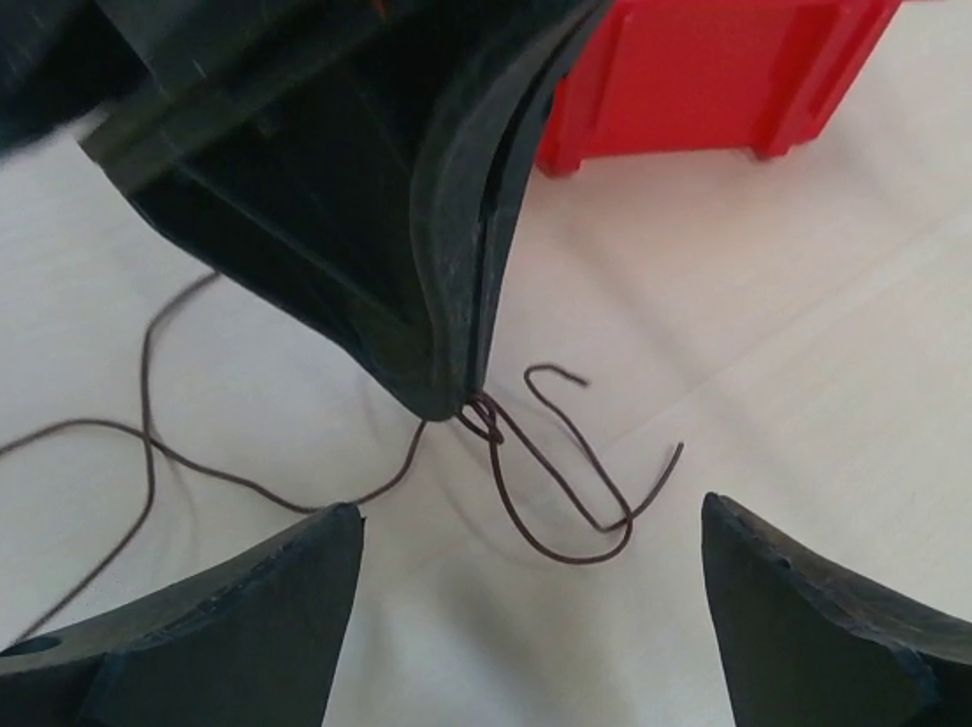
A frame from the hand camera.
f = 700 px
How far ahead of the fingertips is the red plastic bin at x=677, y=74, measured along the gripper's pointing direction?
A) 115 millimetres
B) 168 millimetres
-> B
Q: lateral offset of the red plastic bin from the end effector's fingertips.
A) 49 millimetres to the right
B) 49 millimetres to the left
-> A
